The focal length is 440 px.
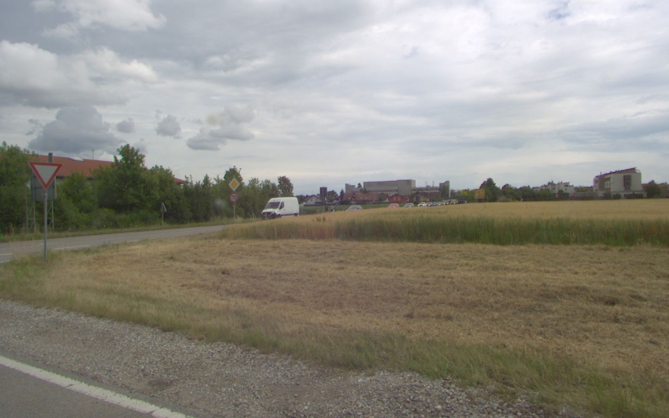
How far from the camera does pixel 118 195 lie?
145 ft

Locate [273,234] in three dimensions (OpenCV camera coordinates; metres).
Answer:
(-2.81, 1.14, 20.23)

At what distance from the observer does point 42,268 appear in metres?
11.2

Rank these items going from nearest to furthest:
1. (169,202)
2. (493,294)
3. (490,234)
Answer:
(493,294) < (490,234) < (169,202)

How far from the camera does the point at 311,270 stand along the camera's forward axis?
35.6ft

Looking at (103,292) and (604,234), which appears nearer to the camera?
(103,292)

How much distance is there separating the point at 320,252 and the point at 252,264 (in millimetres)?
3080

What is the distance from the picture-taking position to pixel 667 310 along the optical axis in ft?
22.2

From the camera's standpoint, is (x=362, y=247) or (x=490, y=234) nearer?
(x=362, y=247)

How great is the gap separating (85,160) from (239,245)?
6498 cm

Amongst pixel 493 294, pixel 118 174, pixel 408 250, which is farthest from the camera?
pixel 118 174

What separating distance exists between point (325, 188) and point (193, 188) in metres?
22.4

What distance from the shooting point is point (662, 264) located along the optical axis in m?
11.1

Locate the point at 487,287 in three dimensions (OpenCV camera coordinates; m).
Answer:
(2.83, 1.39, 8.28)

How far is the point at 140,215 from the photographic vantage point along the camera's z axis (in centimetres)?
4448

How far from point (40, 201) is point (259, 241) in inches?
1086

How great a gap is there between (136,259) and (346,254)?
6.26 meters

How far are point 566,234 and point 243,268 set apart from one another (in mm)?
11870

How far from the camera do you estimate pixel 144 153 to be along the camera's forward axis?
152 ft

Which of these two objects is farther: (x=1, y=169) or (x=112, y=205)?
(x=112, y=205)

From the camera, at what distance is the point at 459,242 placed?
56.1 ft

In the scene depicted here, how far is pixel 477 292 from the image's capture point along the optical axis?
315 inches

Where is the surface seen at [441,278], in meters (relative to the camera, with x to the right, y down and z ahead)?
(2.37, 1.49, 9.93)
